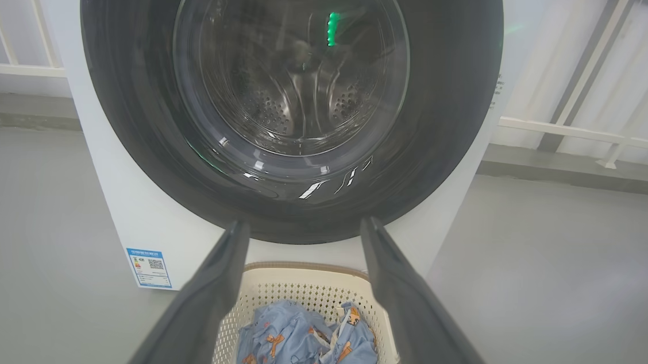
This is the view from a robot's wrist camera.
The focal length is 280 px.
The depth of the steel drum at [301, 108] is 41 cm.
From the viewpoint of this photo, the surface at [496, 278] is 73 cm away.
Of the washing machine door at [451, 118] and the blue label sticker at [147, 264], the one in front from the camera's view is the washing machine door.
Of the pair the surface at [353, 144] and the surface at [139, 88], the one farther out is the surface at [353, 144].
